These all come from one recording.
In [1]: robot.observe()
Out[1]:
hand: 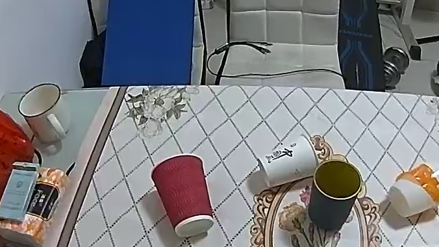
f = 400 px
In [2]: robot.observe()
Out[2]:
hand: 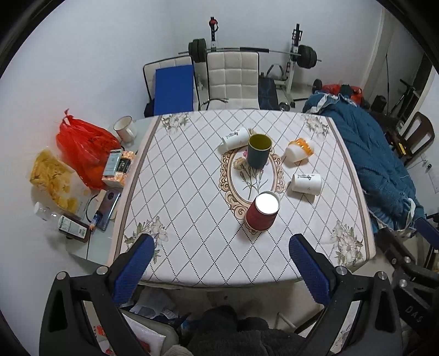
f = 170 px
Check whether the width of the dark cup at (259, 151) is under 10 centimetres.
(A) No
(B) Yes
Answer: B
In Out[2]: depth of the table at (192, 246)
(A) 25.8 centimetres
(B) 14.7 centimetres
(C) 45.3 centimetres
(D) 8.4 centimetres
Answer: C
